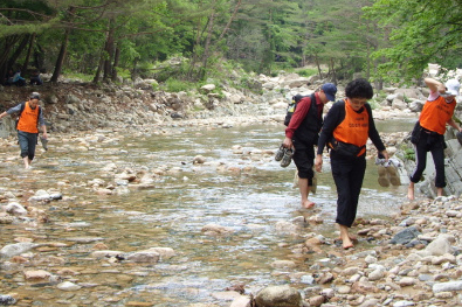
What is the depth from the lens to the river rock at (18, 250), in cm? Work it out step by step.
Opposite edges: (1, 254), (36, 243)
Actual span across the line of sight ~ 36.0 cm
Span in pixels = sqrt((36 - 1)**2 + (254 - 243)**2) = 37 px
Focal length ~ 550 px
Depth = focal length * actual span / span in pixels = 550 * 36.0 / 37 = 535.1 cm
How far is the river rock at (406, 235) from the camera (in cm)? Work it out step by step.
Opposite edges: (391, 243), (417, 228)
Actual span across the line of sight ~ 31.8 cm
Span in pixels = sqrt((417 - 391)**2 + (243 - 228)**2) = 30 px
Depth = focal length * actual span / span in pixels = 550 * 31.8 / 30 = 583.0 cm
